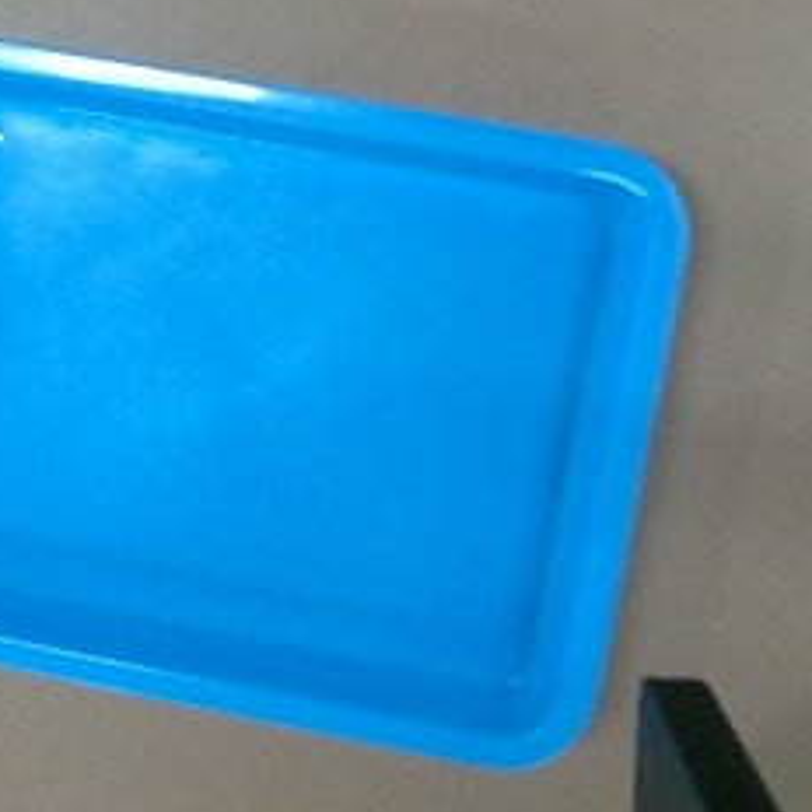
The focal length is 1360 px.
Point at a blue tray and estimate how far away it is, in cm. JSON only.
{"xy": [253, 397], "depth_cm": 59.0}
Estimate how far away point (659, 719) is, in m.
0.14
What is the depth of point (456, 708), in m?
0.58
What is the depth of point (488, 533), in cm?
58.7
